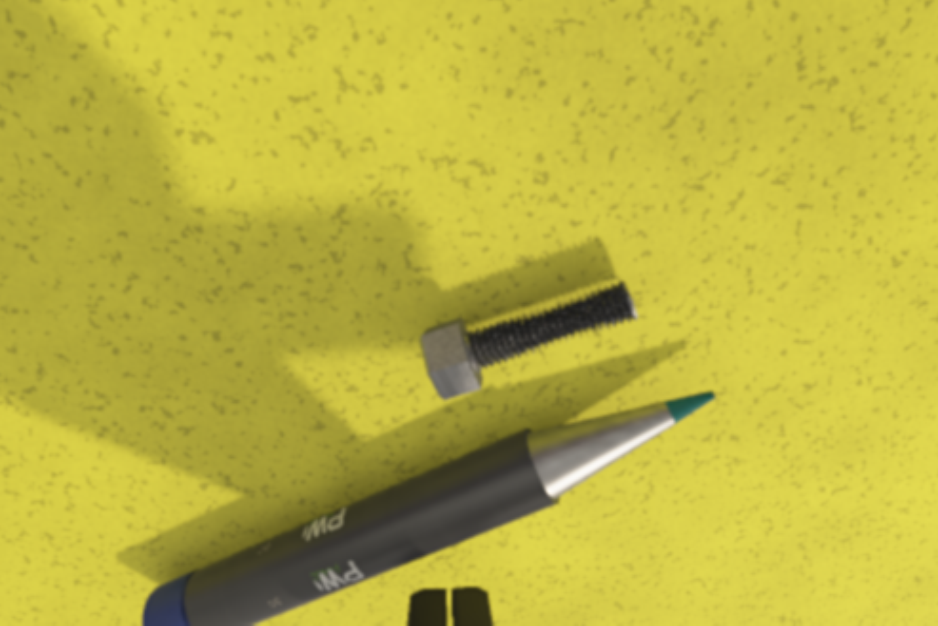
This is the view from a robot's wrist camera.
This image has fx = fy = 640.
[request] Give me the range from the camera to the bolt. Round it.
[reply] 0.08 m
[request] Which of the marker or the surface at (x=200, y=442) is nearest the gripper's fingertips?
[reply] the marker
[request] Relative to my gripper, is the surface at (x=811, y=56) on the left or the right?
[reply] right
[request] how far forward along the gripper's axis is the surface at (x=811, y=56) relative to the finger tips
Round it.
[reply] 0.01 m
